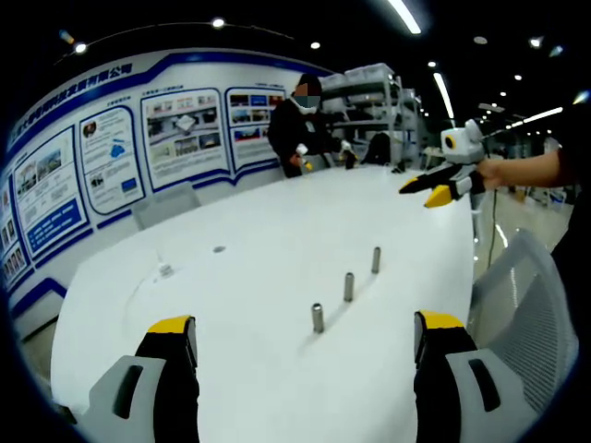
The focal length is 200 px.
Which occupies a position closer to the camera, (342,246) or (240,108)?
(342,246)

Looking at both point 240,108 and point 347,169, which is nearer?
point 347,169

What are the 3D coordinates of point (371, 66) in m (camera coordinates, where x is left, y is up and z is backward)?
(-0.863, 1.952, -1.689)

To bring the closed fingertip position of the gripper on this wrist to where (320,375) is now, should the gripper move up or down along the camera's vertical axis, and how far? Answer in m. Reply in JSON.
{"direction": "down", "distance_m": 0.134}

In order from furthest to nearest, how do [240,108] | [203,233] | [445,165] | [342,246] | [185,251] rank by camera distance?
[240,108] > [203,233] > [185,251] > [342,246] > [445,165]

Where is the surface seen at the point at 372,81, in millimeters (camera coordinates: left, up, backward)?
(-858, 1738, -1766)

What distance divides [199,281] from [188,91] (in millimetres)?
2206

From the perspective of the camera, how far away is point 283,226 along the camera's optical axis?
0.634 metres

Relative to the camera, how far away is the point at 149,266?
1.520ft

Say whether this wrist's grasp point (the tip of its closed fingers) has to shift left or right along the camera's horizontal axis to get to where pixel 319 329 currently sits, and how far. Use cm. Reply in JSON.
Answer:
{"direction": "right", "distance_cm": 2.3}

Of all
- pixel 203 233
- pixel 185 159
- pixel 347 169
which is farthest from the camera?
pixel 185 159

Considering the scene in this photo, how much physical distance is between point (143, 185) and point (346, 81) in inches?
106.52

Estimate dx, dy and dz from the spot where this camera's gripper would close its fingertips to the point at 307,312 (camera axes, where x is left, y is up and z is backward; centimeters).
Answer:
(-0.6, -8.6, -19.0)

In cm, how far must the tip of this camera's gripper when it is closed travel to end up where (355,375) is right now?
16.6

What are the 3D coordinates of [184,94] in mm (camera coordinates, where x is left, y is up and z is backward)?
(1280, 1441, -1494)

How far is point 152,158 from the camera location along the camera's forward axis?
1.496 meters

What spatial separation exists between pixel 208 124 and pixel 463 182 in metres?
2.339

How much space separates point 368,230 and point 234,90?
7.802ft

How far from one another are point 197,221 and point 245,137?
181.6cm

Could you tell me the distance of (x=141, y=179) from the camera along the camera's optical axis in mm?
1469

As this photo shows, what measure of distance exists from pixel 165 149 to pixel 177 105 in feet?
1.651

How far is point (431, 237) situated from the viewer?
463mm

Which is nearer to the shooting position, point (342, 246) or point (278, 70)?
point (342, 246)

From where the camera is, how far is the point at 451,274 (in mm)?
319

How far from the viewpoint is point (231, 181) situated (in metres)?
2.249

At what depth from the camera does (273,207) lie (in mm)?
825

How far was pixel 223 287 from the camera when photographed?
38.0 cm
